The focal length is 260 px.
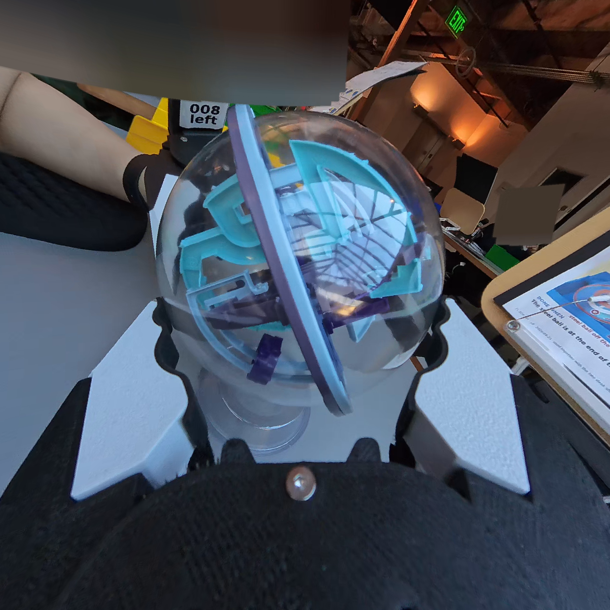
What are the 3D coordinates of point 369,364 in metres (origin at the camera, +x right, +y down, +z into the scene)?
(0.026, 0.024, 0.105)

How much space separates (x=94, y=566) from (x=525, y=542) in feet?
0.239

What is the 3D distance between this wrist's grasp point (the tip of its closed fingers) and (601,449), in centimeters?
126.9

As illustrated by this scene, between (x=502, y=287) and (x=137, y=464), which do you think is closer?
(x=137, y=464)

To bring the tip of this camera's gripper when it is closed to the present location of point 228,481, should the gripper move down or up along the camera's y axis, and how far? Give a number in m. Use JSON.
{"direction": "down", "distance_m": 0.048}

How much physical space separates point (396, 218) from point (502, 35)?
23.084 ft

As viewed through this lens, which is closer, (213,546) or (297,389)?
(213,546)

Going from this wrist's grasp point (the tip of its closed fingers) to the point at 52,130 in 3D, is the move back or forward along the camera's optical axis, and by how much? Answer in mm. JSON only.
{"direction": "forward", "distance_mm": 115}

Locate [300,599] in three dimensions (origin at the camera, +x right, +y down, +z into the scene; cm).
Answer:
(-0.1, 4.3, 3.8)

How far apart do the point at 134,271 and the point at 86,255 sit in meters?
0.045

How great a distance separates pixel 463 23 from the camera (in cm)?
411.2

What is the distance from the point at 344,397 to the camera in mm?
92

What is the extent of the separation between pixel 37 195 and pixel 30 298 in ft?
0.443

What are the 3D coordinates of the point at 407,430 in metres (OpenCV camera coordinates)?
(0.029, 0.036, 0.072)

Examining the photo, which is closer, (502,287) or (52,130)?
(52,130)

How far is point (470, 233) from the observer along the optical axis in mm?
1887

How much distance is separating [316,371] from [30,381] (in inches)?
8.29

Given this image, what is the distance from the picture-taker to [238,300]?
0.092 m

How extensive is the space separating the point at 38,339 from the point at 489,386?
28.0 centimetres

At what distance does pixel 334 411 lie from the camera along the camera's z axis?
0.318ft

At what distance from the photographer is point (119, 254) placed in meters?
0.288

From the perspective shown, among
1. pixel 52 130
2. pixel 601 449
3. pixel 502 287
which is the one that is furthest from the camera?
pixel 601 449

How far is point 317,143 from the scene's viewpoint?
0.319 feet

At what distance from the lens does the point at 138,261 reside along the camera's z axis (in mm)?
294

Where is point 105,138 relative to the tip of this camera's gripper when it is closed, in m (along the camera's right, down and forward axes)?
(-0.221, -0.172, 0.133)

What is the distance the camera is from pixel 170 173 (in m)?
0.198

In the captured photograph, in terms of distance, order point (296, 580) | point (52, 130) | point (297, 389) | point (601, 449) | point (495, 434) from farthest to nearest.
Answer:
point (601, 449), point (52, 130), point (297, 389), point (495, 434), point (296, 580)
